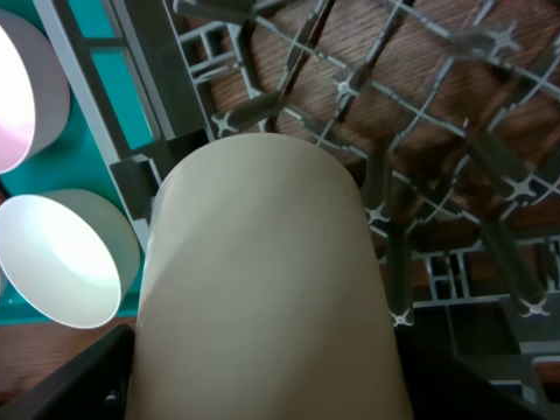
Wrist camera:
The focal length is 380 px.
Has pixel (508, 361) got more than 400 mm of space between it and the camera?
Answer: Nope.
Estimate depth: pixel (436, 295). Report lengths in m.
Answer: 0.245 m.
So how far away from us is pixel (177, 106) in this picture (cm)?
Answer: 21.7 cm.
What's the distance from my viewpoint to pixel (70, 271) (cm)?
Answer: 33.6 cm.
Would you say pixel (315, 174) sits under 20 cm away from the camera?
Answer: Yep.
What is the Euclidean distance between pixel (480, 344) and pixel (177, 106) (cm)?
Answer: 21.5 cm.
